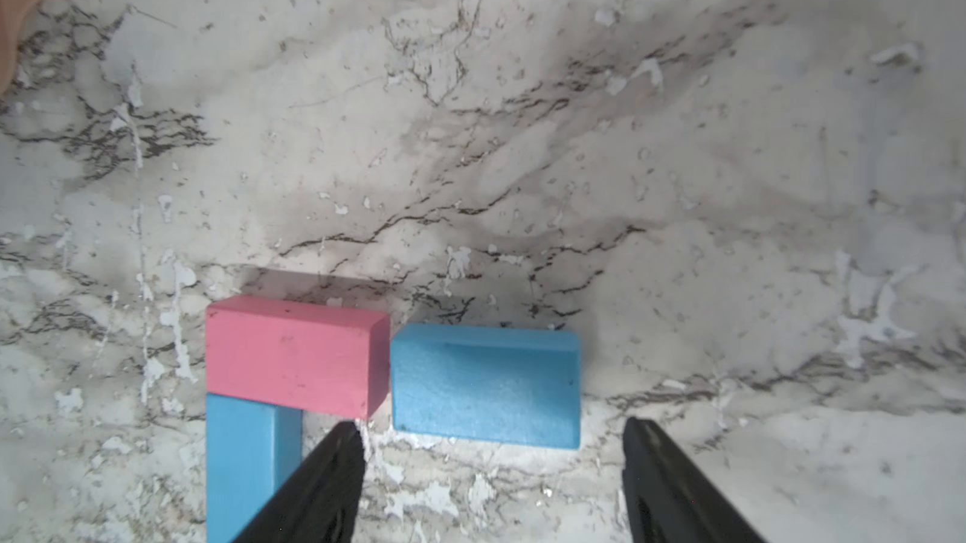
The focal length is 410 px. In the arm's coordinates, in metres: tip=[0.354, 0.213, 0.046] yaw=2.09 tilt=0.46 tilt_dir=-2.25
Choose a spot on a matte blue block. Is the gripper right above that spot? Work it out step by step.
Matte blue block: pixel (487, 383)
Going straight down, the gripper lands at: (498, 405)
Error right in the picture ≈ -0.003 m
Error up in the picture ≈ 0.006 m
Picture right, in the arm's axes = (cos(yaw), sin(yaw)) = (cos(2.09), sin(2.09)) = (-0.496, 0.868)
Picture up, in the arm's axes = (-sin(yaw), cos(yaw)) = (-0.868, -0.496)
Move = error right × picture right + error up × picture up = -0.003 × (-0.496, 0.868) + 0.006 × (-0.868, -0.496) = (-0.004, -0.006) m
Goal = tip + move = (0.354, 0.213) + (-0.004, -0.006) = (0.350, 0.207) m
Distance to move = √((-0.004)² + (-0.006)²) = 0.007 m
Lined up (within 0.02 m)? 0.007 < 0.02, so yes
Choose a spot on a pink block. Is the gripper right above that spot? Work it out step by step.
Pink block: pixel (301, 356)
Going straight down, the gripper lands at: (498, 405)
Error right in the picture ≈ -0.065 m
Error up in the picture ≈ 0.007 m
Picture right, in the arm's axes = (cos(yaw), sin(yaw)) = (cos(2.09), sin(2.09)) = (-0.496, 0.868)
Picture up, in the arm's axes = (-sin(yaw), cos(yaw)) = (-0.868, -0.496)
Move = error right × picture right + error up × picture up = -0.065 × (-0.496, 0.868) + 0.007 × (-0.868, -0.496) = (0.026, -0.060) m
Goal = tip + move = (0.354, 0.213) + (0.026, -0.060) = (0.380, 0.153) m
Distance to move = √(0.026² + (-0.060)²) = 0.065 m
Lined up (within 0.02 m)? 0.065 ≥ 0.02, so no
